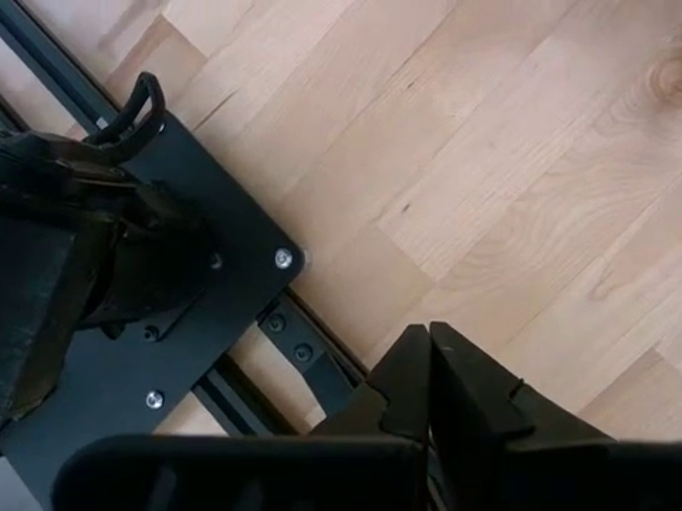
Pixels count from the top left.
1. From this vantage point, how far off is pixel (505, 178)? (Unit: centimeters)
22.8
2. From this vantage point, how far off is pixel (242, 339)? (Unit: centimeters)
26.7
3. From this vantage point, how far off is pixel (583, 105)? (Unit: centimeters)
21.8
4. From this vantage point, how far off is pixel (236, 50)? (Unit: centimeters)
27.4
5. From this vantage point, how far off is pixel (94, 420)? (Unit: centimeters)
26.4
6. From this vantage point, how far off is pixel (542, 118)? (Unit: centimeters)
22.4
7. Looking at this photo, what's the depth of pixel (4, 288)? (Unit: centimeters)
12.1
